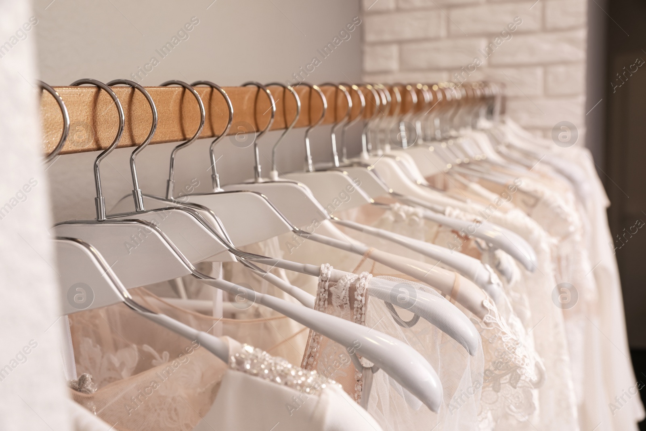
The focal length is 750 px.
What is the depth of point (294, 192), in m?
0.747
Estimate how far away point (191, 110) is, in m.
0.663
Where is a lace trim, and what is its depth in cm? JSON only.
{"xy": [340, 311], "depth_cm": 60.0}
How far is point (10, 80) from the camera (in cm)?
29.7
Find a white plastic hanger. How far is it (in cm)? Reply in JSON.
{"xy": [173, 267], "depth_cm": 58.7}
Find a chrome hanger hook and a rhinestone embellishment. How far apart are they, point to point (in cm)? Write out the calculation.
Chrome hanger hook: pixel (106, 150), depth ≈ 58.1 cm
Rhinestone embellishment: pixel (278, 370), depth ≈ 50.5 cm
Gap in the image plane ≈ 20.6 cm
Depth gap = 58.1 - 50.5 = 7.6 cm
Total distance = √(gap in the image plane² + depth gap²) = √(20.6² + 7.6²) = 22.0 cm
